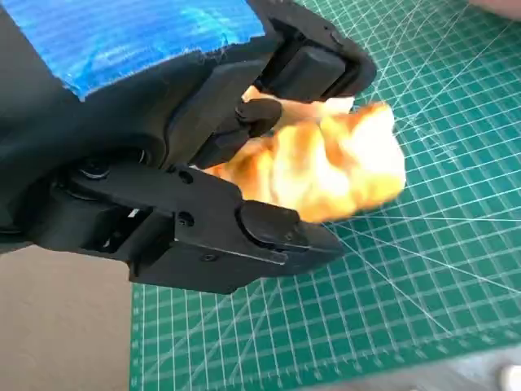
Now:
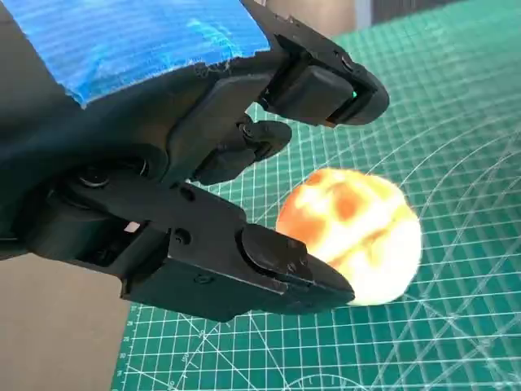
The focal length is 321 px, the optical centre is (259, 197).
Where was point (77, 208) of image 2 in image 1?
on the gripper
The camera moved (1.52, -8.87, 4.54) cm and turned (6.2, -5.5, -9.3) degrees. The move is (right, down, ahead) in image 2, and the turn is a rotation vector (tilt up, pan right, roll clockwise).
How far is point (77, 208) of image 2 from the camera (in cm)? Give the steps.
In image 1: it moves with the camera, so can't triangulate
Depth ≈ 5.9 cm
